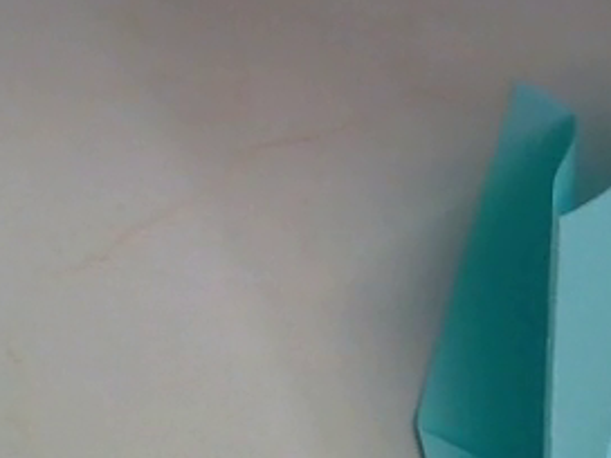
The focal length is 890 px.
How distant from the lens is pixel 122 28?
169 millimetres

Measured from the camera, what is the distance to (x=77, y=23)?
163 mm

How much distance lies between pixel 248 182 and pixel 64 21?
5.0 cm

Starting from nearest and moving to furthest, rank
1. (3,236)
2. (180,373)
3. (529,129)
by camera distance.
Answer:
(3,236) → (180,373) → (529,129)

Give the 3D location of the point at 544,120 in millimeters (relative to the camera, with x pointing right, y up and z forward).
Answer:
(64, 29, 242)

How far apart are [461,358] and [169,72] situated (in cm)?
10.7

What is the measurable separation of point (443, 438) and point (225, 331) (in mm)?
73

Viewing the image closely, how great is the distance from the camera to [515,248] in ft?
0.78

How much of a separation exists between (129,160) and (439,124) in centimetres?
8.3

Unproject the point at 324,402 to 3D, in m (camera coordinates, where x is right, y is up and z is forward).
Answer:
(0.004, -0.040, 0.202)

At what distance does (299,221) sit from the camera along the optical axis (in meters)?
0.20

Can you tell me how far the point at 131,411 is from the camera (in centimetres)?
17.3

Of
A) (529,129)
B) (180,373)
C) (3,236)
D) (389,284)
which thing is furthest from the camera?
(529,129)

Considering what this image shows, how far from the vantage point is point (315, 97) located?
19.7cm

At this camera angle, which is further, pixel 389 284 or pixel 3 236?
pixel 389 284

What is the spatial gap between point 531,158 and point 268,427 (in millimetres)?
104

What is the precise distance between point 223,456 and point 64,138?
0.246ft

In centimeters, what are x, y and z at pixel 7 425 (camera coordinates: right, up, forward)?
(-5.5, -3.6, 15.8)

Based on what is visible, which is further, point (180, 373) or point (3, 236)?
point (180, 373)

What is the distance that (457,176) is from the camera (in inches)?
8.82

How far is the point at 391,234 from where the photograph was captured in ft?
0.70

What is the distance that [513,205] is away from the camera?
0.24 meters
